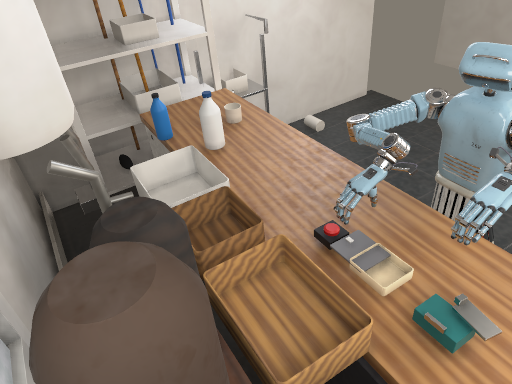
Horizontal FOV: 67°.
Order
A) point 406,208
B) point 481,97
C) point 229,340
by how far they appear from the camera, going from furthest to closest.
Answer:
point 229,340, point 406,208, point 481,97

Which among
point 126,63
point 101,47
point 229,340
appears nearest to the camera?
point 229,340

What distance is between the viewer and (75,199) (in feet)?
10.852

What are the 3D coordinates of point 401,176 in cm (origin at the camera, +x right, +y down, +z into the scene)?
(122.1, -13.0, 322.8)

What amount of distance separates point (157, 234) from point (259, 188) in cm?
102.6

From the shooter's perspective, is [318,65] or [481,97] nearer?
[481,97]

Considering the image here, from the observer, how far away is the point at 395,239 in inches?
54.85

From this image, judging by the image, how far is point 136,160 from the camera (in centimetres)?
308.0

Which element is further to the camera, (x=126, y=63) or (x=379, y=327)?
(x=126, y=63)

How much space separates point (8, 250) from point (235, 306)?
3.273 ft

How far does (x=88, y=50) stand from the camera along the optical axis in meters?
2.459

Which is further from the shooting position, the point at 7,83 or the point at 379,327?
the point at 7,83

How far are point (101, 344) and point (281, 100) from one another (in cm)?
376.1

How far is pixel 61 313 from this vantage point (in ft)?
1.449

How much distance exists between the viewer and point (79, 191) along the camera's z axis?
175.7 cm

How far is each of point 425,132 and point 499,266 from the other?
280.1 centimetres

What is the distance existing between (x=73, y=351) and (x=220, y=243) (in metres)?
0.829

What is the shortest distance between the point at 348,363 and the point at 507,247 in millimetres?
2038

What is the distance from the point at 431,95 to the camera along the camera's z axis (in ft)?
4.889

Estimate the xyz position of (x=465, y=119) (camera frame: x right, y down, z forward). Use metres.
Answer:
(0.756, -0.262, 1.387)

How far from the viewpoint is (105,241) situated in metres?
0.709

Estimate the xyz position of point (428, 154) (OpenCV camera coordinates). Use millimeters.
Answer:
(1553, -338, 3462)

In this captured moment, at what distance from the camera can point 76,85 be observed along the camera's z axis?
2.892 meters
